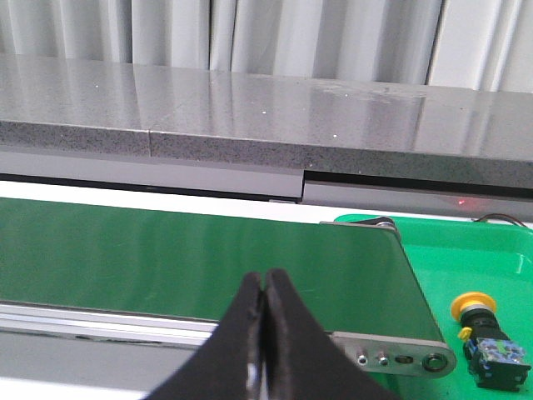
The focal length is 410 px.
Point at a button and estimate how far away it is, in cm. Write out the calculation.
Pixel: (480, 325)
Edges: (465, 357), (505, 333)
Apparent size = √((505 − 465)² + (357 − 333)²) = 47 px
Physical size ≈ 3.7 cm
Distance = focal length × physical size / apparent size = 410 × 3.7 / 47 = 32.3 cm
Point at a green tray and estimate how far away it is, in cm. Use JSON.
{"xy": [490, 258], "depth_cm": 49.5}
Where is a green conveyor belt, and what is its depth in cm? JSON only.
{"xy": [201, 258], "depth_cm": 34.3}
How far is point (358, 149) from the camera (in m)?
0.561
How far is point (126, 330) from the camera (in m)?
0.280
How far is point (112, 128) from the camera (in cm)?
57.4
